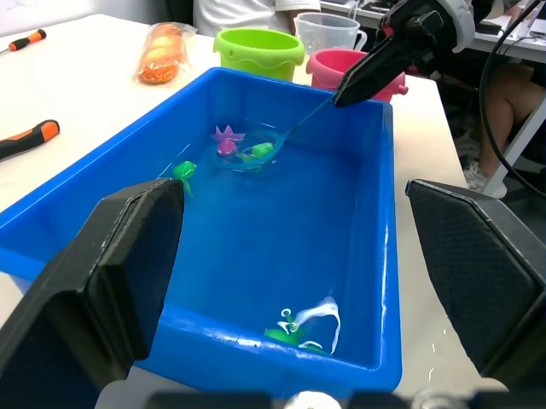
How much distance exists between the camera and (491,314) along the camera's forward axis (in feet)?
0.209

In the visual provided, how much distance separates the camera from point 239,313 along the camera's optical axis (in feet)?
0.688

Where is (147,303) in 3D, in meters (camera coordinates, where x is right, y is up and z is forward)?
(-0.025, -0.021, 0.069)

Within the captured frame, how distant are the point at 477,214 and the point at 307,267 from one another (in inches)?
7.17

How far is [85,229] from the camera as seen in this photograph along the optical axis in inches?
2.50

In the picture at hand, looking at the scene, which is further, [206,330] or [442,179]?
[442,179]

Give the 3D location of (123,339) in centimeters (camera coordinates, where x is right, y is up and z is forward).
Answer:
(-2.9, -2.7, 6.5)

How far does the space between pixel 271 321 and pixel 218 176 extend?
0.524 feet

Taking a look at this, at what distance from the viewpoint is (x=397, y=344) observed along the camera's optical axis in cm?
13.8

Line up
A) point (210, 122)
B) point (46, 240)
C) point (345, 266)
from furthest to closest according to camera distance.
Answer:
point (210, 122) > point (345, 266) > point (46, 240)

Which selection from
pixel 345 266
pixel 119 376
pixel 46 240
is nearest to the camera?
pixel 119 376

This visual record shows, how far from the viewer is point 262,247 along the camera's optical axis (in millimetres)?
256

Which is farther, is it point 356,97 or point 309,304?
point 356,97

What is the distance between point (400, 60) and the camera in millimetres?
276

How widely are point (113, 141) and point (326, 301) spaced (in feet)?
0.581

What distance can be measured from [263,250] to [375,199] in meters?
0.090

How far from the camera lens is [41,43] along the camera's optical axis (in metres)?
0.604

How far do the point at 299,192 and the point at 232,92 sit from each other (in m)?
0.133

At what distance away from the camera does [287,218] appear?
285 millimetres

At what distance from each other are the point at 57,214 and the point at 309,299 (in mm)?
160

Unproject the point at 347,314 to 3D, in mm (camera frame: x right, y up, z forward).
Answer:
(48, -69, 207)

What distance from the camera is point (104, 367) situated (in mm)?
64

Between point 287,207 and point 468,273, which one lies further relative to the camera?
point 287,207
